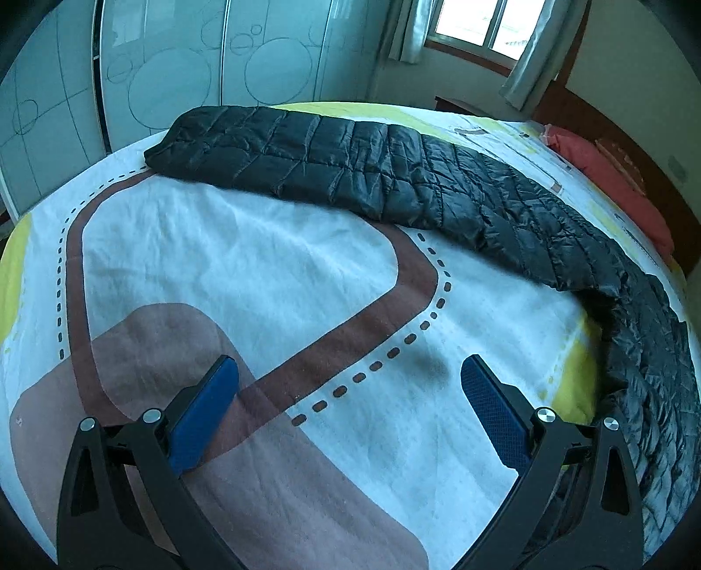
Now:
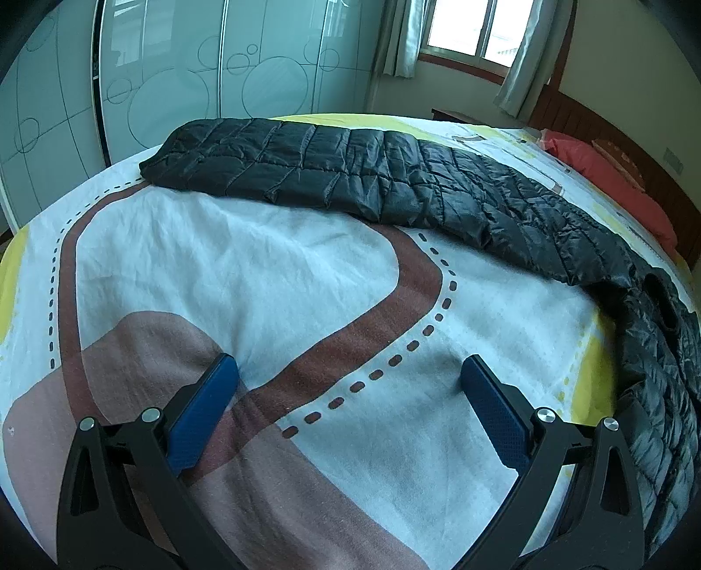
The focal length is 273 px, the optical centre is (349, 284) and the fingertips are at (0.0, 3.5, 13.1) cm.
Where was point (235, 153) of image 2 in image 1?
[241, 144]
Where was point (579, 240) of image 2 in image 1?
[571, 247]
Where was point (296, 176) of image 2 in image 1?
[301, 170]
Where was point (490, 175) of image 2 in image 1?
[489, 174]
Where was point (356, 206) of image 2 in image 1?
[359, 204]
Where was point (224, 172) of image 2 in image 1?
[230, 164]
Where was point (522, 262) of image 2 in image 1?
[514, 266]
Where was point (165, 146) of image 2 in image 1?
[170, 133]
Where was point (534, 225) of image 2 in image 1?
[529, 228]
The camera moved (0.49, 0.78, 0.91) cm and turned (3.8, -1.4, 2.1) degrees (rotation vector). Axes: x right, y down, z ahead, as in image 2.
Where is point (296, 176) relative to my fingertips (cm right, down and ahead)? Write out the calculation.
Same point in image 1: (301, 170)
Lens distortion: small
With the camera's turn undone = (301, 170) rotated by (-3.8, 1.4, -2.1) degrees = (305, 193)
Disparity in y = 193 − 176 = 17 px
Pixels from centre = 193 − 284 = -91 px
Depth = (focal length × move down − pixels from centre × move ahead) ÷ disparity = (273 × 0.78 − (-91) × 0.91) ÷ 17 = (212.94 − (-82.81)) ÷ 17 = 295.75 ÷ 17 = 17.4 cm
Right of the camera ≈ -3.7 cm
Down from the camera ≈ -7.4 cm
From the fingertips = (right, down, depth) − fingertips = (-3.7, -7.4, 17.4) − (0.0, 3.5, 13.1) = (-3.7, -10.9, 4.3) cm
If I closed now, would that point be between the fingertips? no
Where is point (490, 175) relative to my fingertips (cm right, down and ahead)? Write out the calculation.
Same point in image 1: (489, 174)
Lens distortion: too large to triangulate
Estimated depth ≈ 25.4 cm
Right of the camera ≈ 15.4 cm
Down from the camera ≈ -12.0 cm
From the fingertips = (right, down, depth) − fingertips = (15.4, -12.0, 25.4) − (0.0, 3.5, 13.1) = (15.4, -15.5, 12.3) cm
If I closed now, would that point be between the fingertips? no
